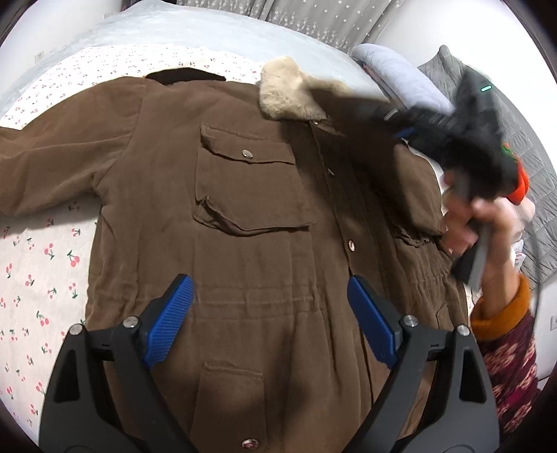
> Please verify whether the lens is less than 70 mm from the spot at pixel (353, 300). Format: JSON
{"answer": false}
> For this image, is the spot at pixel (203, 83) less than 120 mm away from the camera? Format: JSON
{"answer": false}
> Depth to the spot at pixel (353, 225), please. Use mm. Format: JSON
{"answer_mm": 250}
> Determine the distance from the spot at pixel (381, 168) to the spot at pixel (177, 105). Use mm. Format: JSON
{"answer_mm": 289}
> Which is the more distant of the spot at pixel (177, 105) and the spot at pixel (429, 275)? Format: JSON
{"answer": "spot at pixel (429, 275)"}
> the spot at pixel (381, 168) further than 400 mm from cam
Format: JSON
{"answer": false}
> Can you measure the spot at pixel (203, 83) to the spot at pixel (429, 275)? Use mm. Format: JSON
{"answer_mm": 461}
